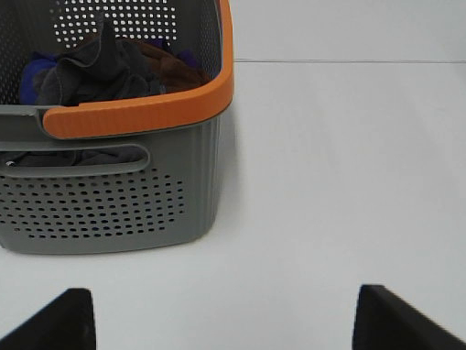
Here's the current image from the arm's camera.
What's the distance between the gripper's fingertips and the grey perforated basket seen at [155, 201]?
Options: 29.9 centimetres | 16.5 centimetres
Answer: 29.9 centimetres
